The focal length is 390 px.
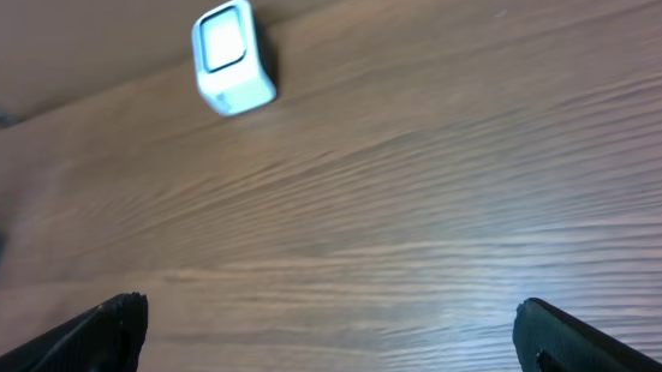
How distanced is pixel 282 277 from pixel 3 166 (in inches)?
30.05

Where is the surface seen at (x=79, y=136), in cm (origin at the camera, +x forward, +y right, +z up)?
(71.5, -46.7, 9.3)

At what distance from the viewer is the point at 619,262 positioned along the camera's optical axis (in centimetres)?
28.8

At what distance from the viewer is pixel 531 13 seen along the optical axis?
0.408 metres

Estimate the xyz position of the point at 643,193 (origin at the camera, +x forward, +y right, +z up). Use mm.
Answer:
(299, 241, -6)

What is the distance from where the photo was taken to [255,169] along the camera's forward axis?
19.10 inches

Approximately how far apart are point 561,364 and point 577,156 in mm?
308

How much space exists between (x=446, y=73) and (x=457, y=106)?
0.046 meters

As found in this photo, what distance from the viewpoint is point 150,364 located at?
43.1cm

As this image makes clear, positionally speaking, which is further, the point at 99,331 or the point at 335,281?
the point at 335,281

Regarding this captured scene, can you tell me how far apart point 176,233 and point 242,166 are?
0.120 meters

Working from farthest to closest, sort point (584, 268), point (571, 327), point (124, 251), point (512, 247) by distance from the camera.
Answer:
point (124, 251) → point (512, 247) → point (584, 268) → point (571, 327)

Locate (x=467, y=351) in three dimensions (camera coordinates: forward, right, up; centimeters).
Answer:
(30.7, 10.7, -12.9)

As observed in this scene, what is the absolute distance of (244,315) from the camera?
0.406m

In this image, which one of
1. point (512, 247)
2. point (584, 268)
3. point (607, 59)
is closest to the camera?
point (584, 268)

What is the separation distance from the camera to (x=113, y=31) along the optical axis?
63.9 cm

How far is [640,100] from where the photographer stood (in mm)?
327

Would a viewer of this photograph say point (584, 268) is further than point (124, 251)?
No

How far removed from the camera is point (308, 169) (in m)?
0.449

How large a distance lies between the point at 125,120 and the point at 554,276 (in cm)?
67.0

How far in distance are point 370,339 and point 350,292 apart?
45 millimetres

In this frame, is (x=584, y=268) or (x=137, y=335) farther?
(x=584, y=268)

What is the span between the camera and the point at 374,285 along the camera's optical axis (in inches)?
14.19
